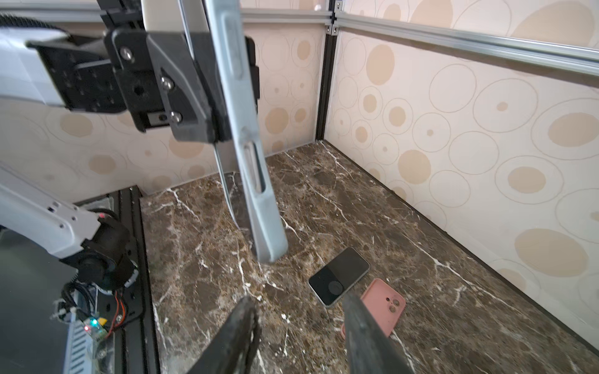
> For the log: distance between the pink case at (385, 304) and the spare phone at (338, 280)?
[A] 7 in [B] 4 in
B
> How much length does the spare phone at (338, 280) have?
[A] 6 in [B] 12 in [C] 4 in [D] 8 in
A
